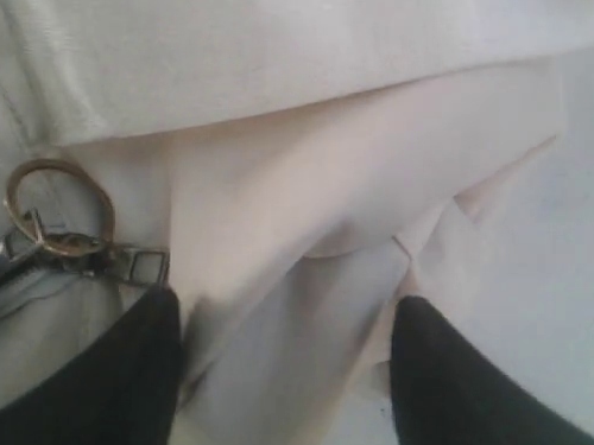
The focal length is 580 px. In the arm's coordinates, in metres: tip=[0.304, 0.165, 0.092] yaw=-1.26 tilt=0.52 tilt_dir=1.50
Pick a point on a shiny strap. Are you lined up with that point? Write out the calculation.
Shiny strap: at (267, 29)
Going straight down, the gripper lands at: (297, 327)
Gap right in the image: about -0.008 m
Gap up in the image: about 0.061 m
Image right, in the arm's axes = (cos(yaw), sin(yaw)) = (cos(-1.26), sin(-1.26)) = (0.306, -0.952)
Image up, in the arm's axes = (-sin(yaw), cos(yaw)) = (0.952, 0.306)
Move = gap right * image right + gap up * image up = -0.008 * (0.306, -0.952) + 0.061 * (0.952, 0.306) = (0.056, 0.026) m
Goal = tip + move = (0.304, 0.165) + (0.056, 0.026) = (0.360, 0.191) m
Length of the move = sqrt(0.056^2 + 0.026^2) = 0.062 m
Lined up (within 0.02 m)? 0.062 >= 0.02, so no
